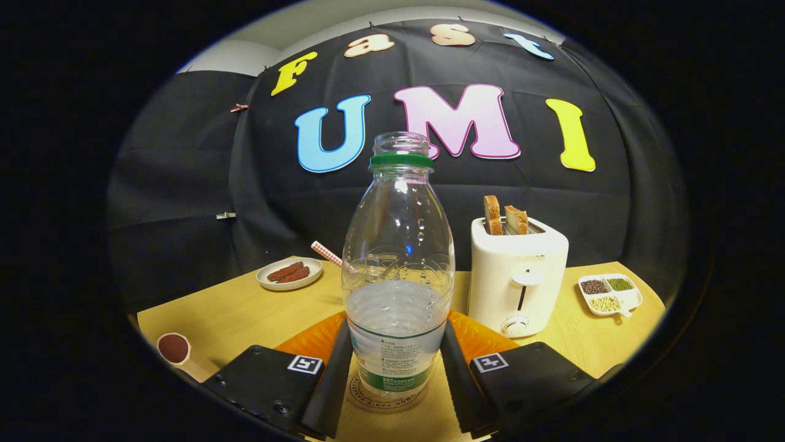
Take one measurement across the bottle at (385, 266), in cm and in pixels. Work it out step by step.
True size ≈ 5.9 cm
Edges: (342, 266), (454, 266)
Apparent size = 454 - 342 = 112 px
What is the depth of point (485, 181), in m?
0.479
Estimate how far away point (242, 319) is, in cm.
28.0
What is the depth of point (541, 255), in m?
0.173
